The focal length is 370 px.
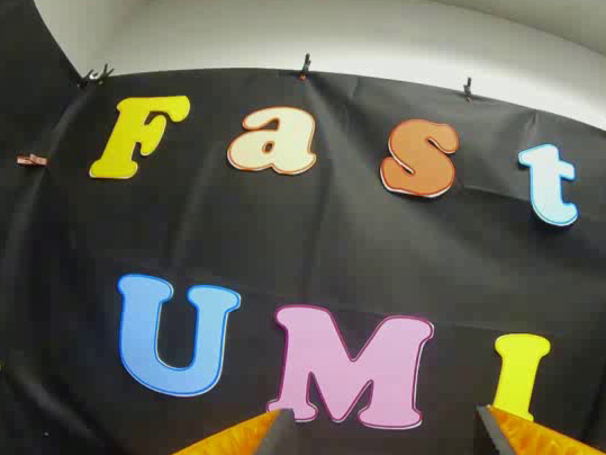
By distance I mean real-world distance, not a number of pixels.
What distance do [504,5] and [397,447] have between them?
2.167m

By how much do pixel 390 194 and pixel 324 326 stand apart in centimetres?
41.1

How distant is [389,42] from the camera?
1.326m

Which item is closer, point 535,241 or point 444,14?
point 535,241

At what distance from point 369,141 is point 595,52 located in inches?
63.08

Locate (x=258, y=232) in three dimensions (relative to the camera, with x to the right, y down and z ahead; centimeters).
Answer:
(-11.2, 1.3, 90.8)

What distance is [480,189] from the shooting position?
2.957 feet

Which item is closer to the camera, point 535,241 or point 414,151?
point 535,241

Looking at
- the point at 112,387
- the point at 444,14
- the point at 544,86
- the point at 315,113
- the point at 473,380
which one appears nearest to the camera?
the point at 473,380

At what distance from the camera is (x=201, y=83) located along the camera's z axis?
3.697 ft

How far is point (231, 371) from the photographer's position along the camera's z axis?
79.6 cm

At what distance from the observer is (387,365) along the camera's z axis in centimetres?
76.2

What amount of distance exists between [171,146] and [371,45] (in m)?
0.900

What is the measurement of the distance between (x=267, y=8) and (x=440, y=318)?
1723 mm

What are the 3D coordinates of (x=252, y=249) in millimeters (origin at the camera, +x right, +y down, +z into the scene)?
(-125, 58, 893)

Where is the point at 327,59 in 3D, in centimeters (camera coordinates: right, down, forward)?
(5.5, -74.8, 129.7)

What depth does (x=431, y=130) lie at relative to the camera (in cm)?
98.1

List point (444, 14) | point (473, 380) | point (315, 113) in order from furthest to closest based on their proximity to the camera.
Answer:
point (444, 14) → point (315, 113) → point (473, 380)

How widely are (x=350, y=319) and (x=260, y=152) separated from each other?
0.561 m

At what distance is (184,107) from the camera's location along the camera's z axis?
109.6cm

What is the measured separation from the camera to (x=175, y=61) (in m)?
1.397

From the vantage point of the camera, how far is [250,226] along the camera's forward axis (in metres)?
0.916

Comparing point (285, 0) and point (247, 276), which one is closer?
point (247, 276)
